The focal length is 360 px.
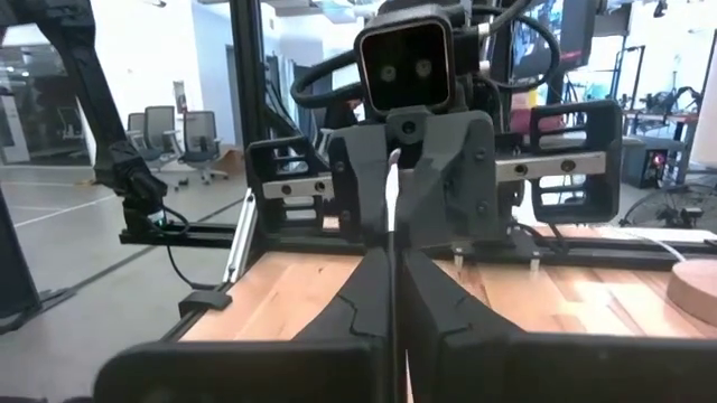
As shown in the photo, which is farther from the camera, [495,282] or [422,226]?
[495,282]

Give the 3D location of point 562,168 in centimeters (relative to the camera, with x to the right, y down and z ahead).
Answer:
(9.3, -1.6, 16.2)

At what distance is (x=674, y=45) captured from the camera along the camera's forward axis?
387.3 centimetres

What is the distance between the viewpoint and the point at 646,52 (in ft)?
13.37

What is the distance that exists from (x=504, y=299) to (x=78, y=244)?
352.0 cm

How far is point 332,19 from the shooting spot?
501.8 centimetres

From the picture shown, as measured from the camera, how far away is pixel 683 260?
0.50 m

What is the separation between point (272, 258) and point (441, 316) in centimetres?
54.1

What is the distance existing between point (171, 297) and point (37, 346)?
2.002 feet

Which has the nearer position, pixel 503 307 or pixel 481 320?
pixel 481 320

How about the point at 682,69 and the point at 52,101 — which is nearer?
the point at 682,69

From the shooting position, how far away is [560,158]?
16.3 centimetres

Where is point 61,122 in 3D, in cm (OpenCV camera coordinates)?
(-381.9, -105.9, 468.2)

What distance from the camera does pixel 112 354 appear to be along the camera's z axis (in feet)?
5.38

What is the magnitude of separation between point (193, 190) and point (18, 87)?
8.107 feet

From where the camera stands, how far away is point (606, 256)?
525mm

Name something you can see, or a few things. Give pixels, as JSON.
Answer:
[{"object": "thin makeup brush", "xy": [391, 180]}]

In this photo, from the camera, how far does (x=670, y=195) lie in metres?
2.61
